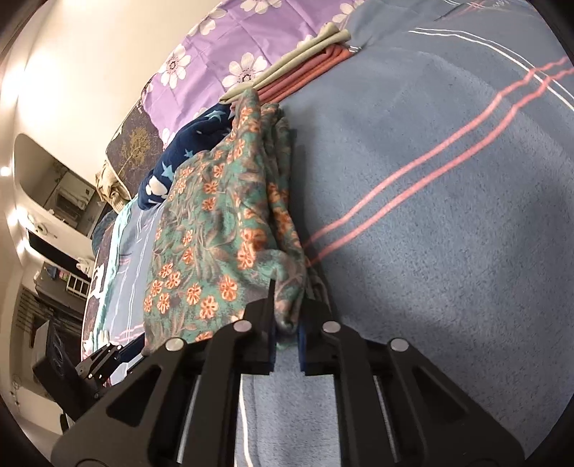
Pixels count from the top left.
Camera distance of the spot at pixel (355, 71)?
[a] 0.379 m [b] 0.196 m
[b] 0.196 m
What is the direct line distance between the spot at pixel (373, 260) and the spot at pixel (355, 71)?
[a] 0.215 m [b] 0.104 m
[a] 0.215 m
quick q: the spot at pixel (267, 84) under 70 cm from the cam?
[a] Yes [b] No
[a] Yes
